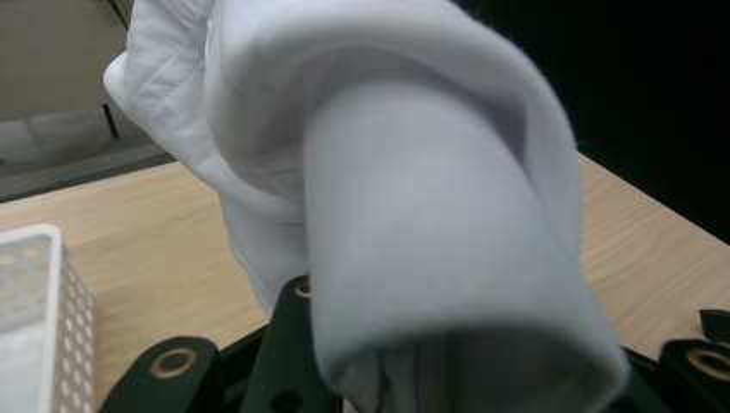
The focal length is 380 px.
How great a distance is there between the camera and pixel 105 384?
24.8cm

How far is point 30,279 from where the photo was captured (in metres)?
0.26

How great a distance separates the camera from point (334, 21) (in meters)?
0.06

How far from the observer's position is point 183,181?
15.96 inches

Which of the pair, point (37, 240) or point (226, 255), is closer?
point (37, 240)

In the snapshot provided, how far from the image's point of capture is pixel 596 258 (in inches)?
13.57

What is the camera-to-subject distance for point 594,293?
1.042 ft

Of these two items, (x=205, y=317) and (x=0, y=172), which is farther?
(x=0, y=172)

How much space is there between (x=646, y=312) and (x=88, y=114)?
84.15 inches

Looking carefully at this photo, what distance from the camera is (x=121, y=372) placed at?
0.835 ft

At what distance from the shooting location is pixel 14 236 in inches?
9.60

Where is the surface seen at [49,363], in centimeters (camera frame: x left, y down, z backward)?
(15.8, 7.8, -18.5)

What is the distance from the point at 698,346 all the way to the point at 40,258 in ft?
1.12

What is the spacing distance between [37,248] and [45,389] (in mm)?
118

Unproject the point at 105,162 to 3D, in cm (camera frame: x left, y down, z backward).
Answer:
(103.6, -17.7, -148.2)

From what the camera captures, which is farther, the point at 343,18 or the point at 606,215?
the point at 606,215

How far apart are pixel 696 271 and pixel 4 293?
0.56m

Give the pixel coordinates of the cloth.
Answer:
[414,214]
